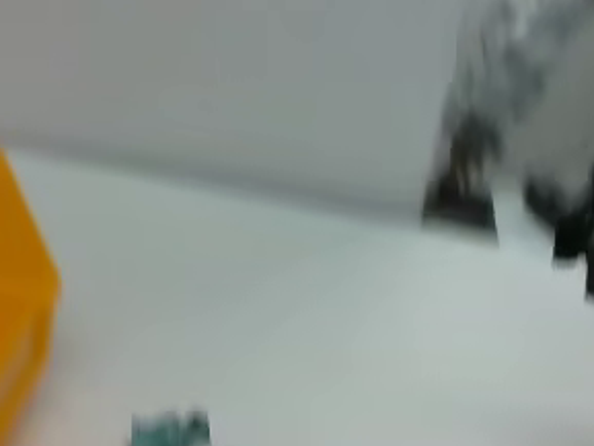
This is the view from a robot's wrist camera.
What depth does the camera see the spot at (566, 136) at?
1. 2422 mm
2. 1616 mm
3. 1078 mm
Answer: 1
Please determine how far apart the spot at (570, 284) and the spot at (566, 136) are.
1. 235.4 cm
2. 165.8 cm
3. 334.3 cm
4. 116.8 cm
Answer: 2
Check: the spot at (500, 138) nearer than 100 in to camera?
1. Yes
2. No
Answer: 1
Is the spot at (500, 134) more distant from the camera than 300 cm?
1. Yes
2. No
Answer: 2
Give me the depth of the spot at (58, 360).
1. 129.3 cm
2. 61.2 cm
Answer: 2
